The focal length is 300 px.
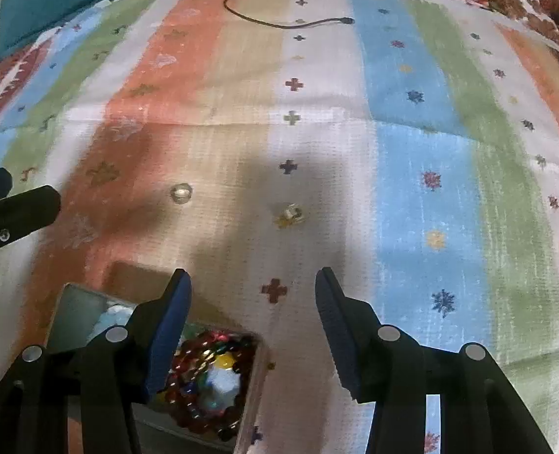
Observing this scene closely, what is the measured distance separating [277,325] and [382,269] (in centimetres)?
9.1

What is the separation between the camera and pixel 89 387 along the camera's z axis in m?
0.054

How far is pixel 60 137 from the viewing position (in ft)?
0.970

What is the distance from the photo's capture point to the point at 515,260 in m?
0.224

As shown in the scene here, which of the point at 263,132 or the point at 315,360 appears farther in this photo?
the point at 263,132

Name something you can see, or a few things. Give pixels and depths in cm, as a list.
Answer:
- striped cloth (407, 104): 29.6 cm
- earring (290, 215): 25.2 cm
- metal box (72, 316): 17.1 cm

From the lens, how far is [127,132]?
0.973ft

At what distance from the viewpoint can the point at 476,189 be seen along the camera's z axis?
0.254 meters

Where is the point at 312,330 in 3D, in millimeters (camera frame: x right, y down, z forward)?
(25, 76, 212)

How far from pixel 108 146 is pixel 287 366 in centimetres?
28.4

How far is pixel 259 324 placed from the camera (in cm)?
21.8

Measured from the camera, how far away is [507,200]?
249mm

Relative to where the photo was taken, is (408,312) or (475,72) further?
(475,72)

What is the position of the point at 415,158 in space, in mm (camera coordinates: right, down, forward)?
(132, -64, 265)

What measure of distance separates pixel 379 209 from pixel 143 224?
0.206m

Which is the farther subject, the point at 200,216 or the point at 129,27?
the point at 129,27

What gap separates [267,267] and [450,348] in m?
0.162

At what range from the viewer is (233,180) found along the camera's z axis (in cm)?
26.9
